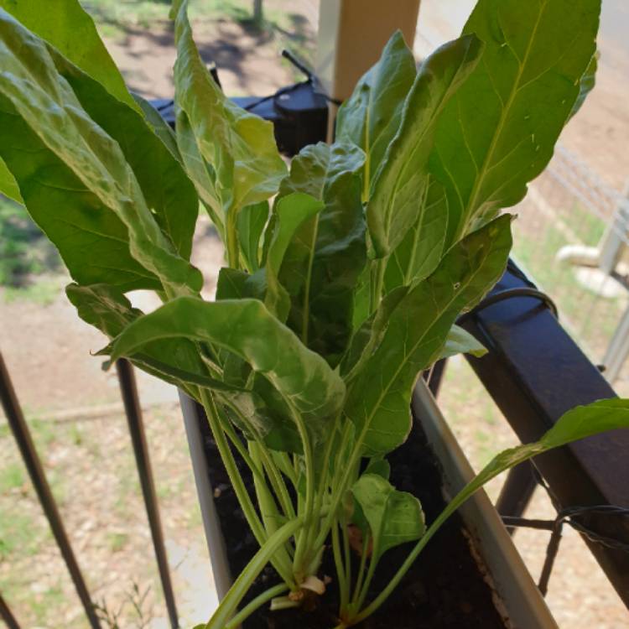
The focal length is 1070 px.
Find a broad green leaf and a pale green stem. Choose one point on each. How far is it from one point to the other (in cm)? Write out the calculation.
Broad green leaf: at (422, 335), depth ≈ 56.3 cm
Pale green stem: at (238, 482), depth ≈ 65.1 cm
Difference in the image plane ≈ 13.8 cm
Depth difference = 65.1 - 56.3 = 8.8 cm
Total distance = sqrt(difference in the image plane^2 + depth difference^2) = sqrt(13.8^2 + 8.8^2) = 16.4 cm
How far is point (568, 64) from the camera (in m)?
0.548
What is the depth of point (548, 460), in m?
0.685
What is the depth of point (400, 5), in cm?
84.6
